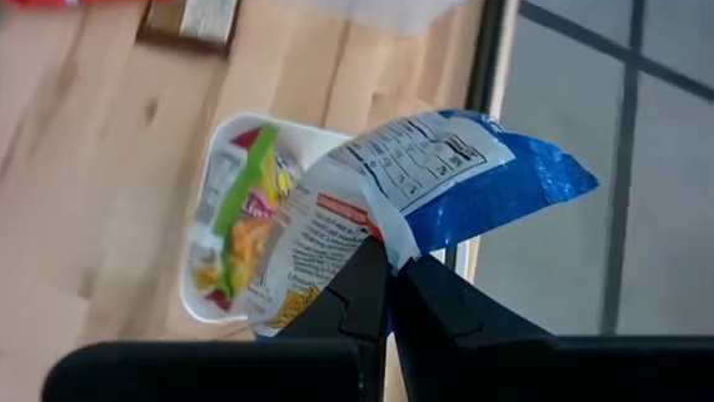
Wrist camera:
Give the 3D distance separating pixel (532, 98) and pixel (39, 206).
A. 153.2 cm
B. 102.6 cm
A. 153.2 cm
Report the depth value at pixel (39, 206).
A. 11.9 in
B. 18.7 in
A. 11.9 in
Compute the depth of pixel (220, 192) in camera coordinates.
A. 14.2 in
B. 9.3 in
B. 9.3 in
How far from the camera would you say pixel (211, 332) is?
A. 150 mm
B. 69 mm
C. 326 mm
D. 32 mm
C. 326 mm
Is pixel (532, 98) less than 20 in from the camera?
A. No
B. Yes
A. No
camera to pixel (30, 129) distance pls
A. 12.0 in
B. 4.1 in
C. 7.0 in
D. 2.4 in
A. 12.0 in
